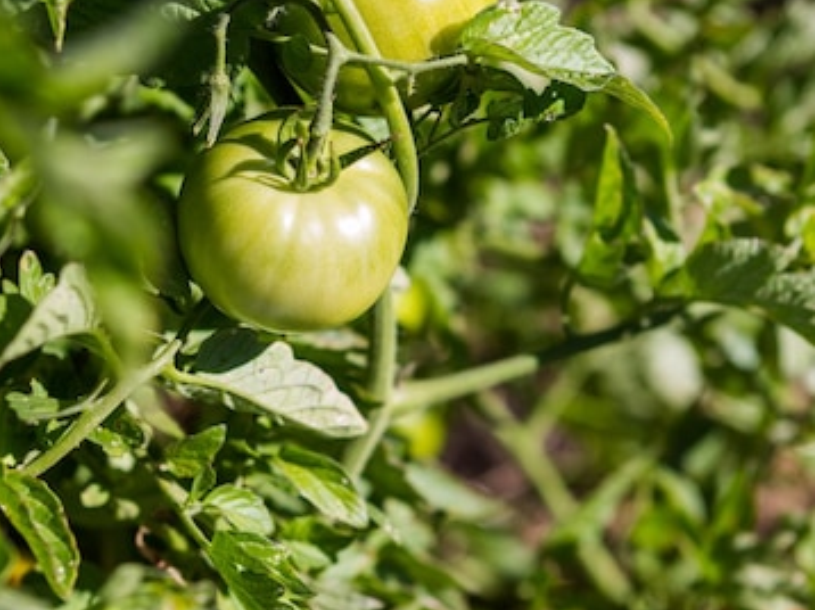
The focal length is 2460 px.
<question>Not the length, the width: how wide is the green tomato located at [292, 228]? [cm] Leave out the unit.</question>
<answer>6.3</answer>
<question>Do you know how wide the tomato stem located at [376, 383] is? [cm] Leave out the unit.</question>
<answer>0.9</answer>
<question>Please tell me the depth of the green leaf located at [269, 383] as seen from the camera. [cm] Leave out the unit.</question>
<answer>72.9</answer>
